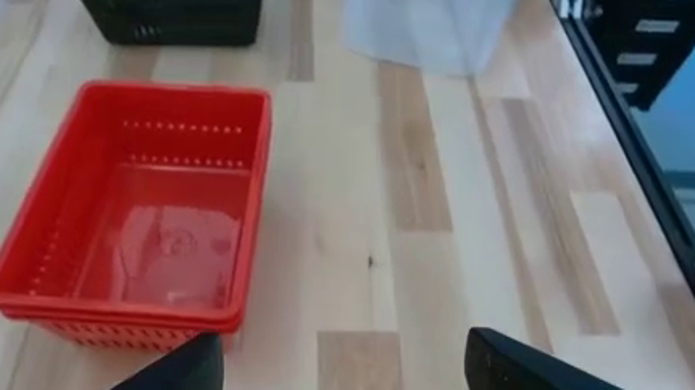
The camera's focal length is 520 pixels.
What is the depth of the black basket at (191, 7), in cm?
41.8
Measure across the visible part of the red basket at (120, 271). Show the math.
Physical size: about 11.6 cm
Opposite edges: (26, 197), (254, 229)
Size in the image = sqrt((254 - 26)^2 + (229 - 197)^2) = 230 px
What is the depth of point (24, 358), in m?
0.289
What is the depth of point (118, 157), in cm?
34.3
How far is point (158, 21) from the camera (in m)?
0.431
